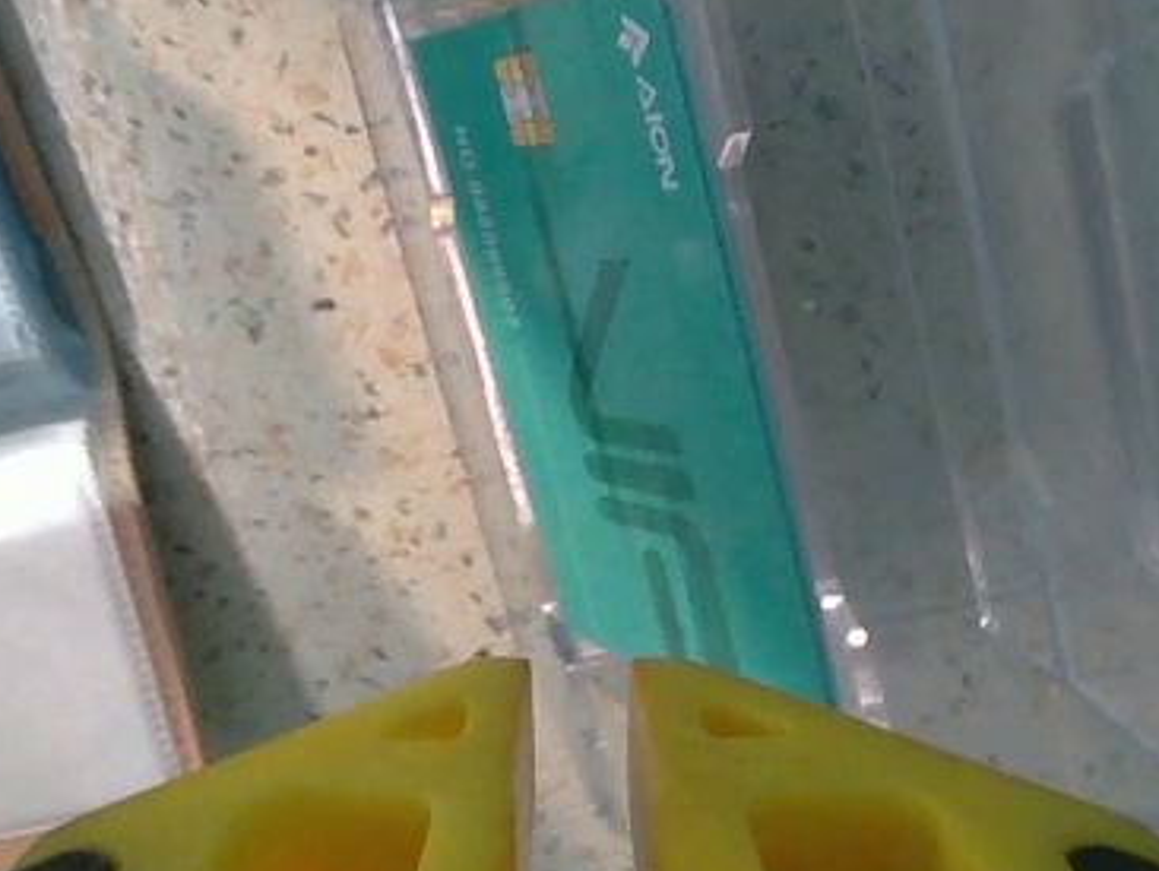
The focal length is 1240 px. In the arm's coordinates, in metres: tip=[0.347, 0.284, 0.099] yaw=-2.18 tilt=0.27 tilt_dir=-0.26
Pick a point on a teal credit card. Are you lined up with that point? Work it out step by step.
Teal credit card: pixel (622, 343)
Where the gripper would land: (622, 454)
Offset right in the picture ≈ 0.000 m
Offset up in the picture ≈ 0.014 m
Picture right, in the arm's axes = (cos(yaw), sin(yaw)) = (cos(-2.18), sin(-2.18)) = (-0.572, -0.820)
Picture up, in the arm's axes = (-sin(yaw), cos(yaw)) = (0.820, -0.572)
Move = offset right × picture right + offset up × picture up = 0.000 × (-0.572, -0.820) + 0.014 × (0.820, -0.572) = (0.011, -0.008) m
New position = tip + move = (0.347, 0.284) + (0.011, -0.008) = (0.358, 0.276) m
Length of the move = √(0.011² + (-0.008)²) = 0.014 m
Lined up (within 0.02 m)? 0.014 < 0.02, so yes
